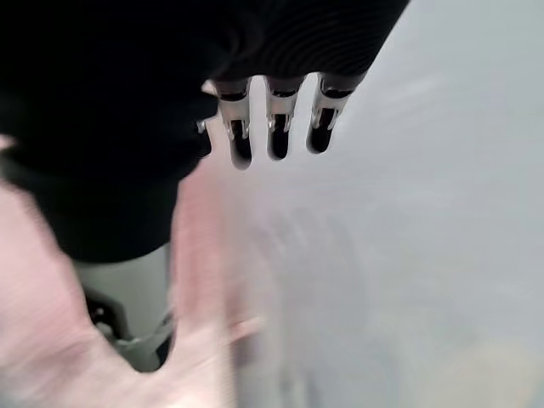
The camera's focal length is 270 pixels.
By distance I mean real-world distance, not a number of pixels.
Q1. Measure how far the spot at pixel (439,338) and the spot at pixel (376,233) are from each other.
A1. 12.5cm

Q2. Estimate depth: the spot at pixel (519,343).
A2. 25.1cm

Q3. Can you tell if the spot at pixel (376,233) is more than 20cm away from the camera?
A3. yes

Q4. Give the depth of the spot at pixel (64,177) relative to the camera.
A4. 5.3cm

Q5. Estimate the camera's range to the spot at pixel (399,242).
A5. 26.6cm

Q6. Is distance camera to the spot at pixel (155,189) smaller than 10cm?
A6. yes

